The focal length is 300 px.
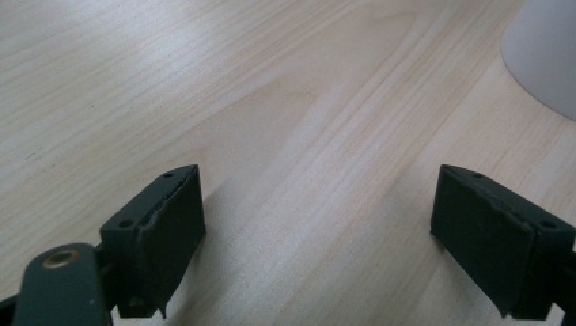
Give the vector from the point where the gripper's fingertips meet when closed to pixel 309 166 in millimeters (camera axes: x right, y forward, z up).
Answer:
(-1, 2, 6)

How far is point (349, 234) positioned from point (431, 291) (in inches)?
1.21

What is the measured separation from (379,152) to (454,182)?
0.042 meters

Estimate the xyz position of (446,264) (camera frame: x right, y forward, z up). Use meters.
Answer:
(0.053, 0.098, -0.034)

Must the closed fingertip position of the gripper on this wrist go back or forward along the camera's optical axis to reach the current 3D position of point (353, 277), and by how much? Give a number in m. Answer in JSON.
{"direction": "back", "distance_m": 0.017}

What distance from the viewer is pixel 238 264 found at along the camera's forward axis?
9.8cm

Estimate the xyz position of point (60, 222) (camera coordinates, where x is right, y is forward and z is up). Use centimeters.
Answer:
(-8.2, 10.5, -2.1)

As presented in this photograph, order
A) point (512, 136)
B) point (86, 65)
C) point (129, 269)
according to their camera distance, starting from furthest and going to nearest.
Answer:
point (86, 65) > point (512, 136) > point (129, 269)

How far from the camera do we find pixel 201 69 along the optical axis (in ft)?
0.462

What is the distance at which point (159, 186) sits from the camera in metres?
0.074

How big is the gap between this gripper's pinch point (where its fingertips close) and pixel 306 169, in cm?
0.6

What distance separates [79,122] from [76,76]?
2.9 centimetres

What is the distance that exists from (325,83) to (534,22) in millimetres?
91

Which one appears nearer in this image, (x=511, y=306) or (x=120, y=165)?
(x=511, y=306)

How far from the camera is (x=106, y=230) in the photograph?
5.6 cm

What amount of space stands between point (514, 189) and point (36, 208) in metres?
0.179

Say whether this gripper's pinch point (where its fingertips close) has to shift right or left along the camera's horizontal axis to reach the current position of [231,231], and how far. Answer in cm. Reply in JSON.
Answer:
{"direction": "left", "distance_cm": 2.9}

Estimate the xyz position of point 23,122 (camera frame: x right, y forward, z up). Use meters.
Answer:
(-0.114, 0.126, 0.017)

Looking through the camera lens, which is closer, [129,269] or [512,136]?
[129,269]

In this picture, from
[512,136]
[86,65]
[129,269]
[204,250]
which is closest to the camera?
[129,269]

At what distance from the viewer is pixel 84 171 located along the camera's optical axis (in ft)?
0.377

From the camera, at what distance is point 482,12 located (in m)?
0.161

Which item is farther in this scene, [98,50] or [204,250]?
[98,50]

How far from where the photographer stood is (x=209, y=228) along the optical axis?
0.104 metres

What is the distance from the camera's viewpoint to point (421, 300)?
93 mm

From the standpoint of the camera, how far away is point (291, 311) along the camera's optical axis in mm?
91

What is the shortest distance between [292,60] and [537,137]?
4.38 inches
